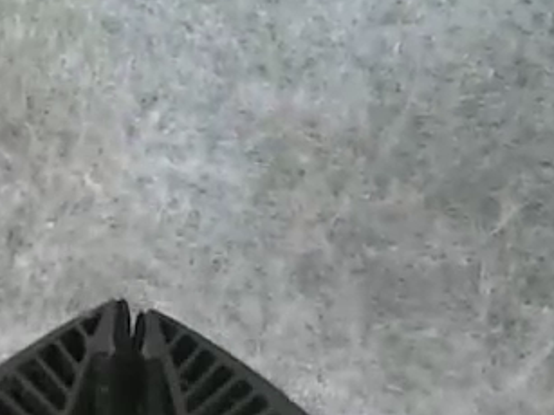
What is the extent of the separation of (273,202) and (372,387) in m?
0.049

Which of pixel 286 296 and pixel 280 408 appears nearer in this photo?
pixel 280 408

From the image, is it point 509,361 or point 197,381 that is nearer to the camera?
point 197,381

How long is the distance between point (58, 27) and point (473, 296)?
118 millimetres

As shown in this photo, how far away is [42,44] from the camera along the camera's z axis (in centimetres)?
19.4

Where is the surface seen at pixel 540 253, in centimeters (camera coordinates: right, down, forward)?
(6.1, 1.1, 19.9)

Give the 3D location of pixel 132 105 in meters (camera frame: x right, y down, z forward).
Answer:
(-0.035, -0.025, 0.194)

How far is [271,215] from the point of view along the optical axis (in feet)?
0.639

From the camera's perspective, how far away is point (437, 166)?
0.199 meters

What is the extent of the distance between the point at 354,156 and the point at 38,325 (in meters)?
0.085

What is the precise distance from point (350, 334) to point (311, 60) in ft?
0.218

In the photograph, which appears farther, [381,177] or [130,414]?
[381,177]

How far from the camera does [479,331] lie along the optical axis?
0.645ft

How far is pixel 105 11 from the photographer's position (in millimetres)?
196

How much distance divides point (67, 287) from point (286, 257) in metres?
0.052

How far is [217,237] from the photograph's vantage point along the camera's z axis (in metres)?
0.193

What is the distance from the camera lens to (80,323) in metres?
0.121

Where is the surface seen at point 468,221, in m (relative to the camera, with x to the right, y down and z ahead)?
(0.045, 0.003, 0.199)

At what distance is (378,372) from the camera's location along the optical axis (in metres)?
0.194

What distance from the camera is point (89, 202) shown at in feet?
0.625

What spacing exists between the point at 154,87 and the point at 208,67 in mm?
14
